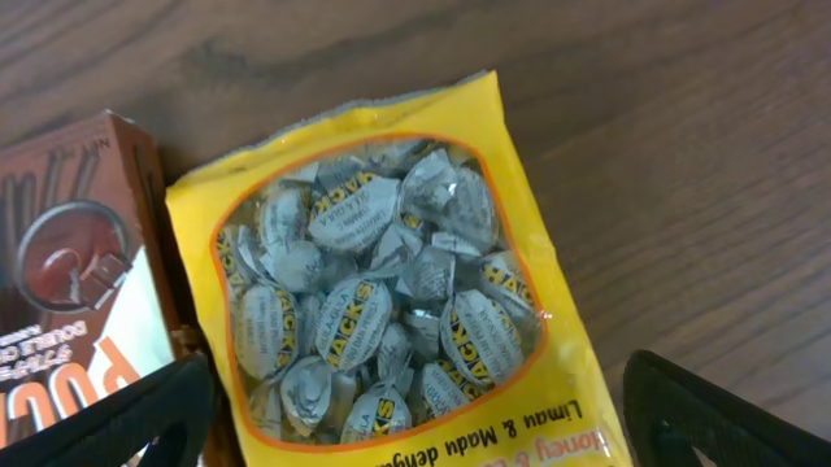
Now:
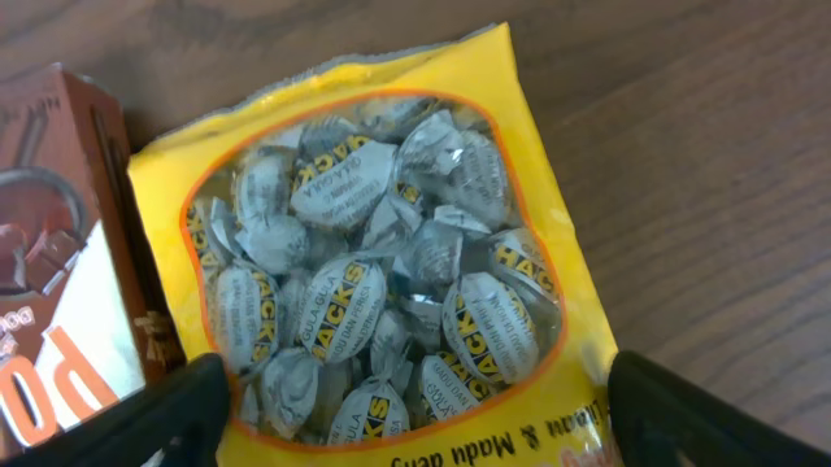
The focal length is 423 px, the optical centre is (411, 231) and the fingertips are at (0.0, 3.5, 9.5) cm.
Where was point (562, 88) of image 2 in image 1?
[545, 126]
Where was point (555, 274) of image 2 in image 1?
[535, 290]
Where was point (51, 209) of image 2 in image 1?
[101, 236]
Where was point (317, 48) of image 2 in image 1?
[329, 91]
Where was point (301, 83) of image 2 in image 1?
[317, 125]
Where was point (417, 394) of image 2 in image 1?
[418, 397]
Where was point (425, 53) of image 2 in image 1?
[424, 98]
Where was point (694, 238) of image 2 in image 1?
[662, 258]
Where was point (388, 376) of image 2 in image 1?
[393, 382]
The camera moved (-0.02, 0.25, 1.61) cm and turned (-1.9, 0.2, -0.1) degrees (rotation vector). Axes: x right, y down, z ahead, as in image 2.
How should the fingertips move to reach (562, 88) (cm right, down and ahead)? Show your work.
Same point in image 1: (545, 126)
Lens distortion: small
Corrected for the turn = (545, 126) rotated by (1.9, -0.2, 0.1) degrees = (545, 111)
Shift in y = 111 - 88 = 23 px
Pixels from centre = 111 - 231 = -120 px
Depth = (focal length * move down - pixels from centre * move ahead) / shift = (423 * 0.25 - (-120) * 1.61) / 23 = (105.75 - (-193.2)) / 23 = 298.95 / 23 = 13.0 cm
Right of the camera = (x - centre x) * depth / focal length = (562 - 411) * 13.0 / 423 = 4.6 cm
Down from the camera = (y - centre y) * depth / focal length = (88 - 231) * 13.0 / 423 = -4.4 cm
Offset = (right, down, depth) - fingertips = (4.6, -4.4, 13.0) - (0.0, 3.5, 9.5) = (4.6, -7.9, 3.5) cm
Between the fingers? no
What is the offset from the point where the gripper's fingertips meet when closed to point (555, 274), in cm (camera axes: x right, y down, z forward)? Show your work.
Same point in image 1: (535, 290)
Lens distortion: small
Corrected for the turn = (535, 290) rotated by (1.9, -0.2, 0.1) degrees = (533, 276)
Shift in x = 533 - 555 = -22 px
Pixels from centre = 533 - 411 = 122 px
Depth = (focal length * move right - pixels from centre * move ahead) / shift = (423 * (-0.02) - 122 * 1.61) / (-22) = (-8.46 - 196.42) / (-22) = -204.88 / (-22) = 9.3 cm
Right of the camera = (x - centre x) * depth / focal length = (555 - 411) * 9.3 / 423 = 3.2 cm
Down from the camera = (y - centre y) * depth / focal length = (274 - 231) * 9.3 / 423 = 0.9 cm
Offset = (right, down, depth) - fingertips = (3.2, 0.9, 9.3) - (0.0, 3.5, 9.5) = (3.2, -2.6, -0.2) cm
Between the fingers? no
